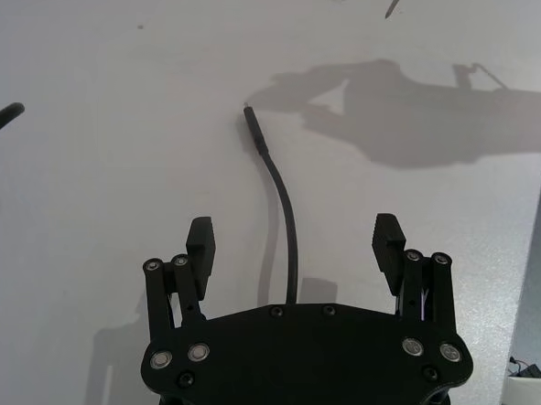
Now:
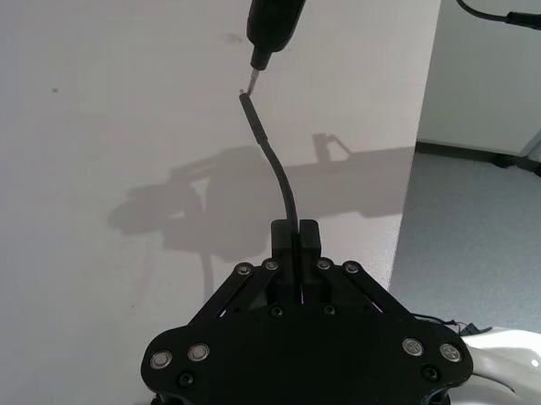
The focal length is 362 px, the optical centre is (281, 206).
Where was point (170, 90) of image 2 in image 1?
[265, 42]
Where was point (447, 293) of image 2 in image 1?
hidden
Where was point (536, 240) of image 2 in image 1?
out of view
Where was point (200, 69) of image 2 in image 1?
[299, 24]
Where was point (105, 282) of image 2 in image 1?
[179, 233]
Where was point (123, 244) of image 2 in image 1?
[202, 194]
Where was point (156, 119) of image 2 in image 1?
[249, 69]
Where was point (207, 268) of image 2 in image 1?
[296, 232]
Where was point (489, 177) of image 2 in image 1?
out of view
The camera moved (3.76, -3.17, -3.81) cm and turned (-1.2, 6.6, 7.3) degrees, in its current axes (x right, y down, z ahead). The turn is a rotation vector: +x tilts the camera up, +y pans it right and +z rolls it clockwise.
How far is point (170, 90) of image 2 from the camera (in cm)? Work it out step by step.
In image 1: (265, 42)
Lens distortion: small
Without the rotation = (265, 42) rotated by (1.2, -6.6, -7.3) degrees = (201, 36)
Shift in y = 36 − 90 = -54 px
Pixels from centre = 36 − 206 = -170 px
Depth = (focal length × move down − pixels from centre × move ahead) / shift = (362 × (-3.17) − (-170) × (-3.81)) / (-54) = (-1147.54 − 647.7) / (-54) = -1795.24 / (-54) = 33.2 cm
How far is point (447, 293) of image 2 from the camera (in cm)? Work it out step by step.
In image 1: hidden, so can't triangulate
Depth by eye ≈ 116.6 cm
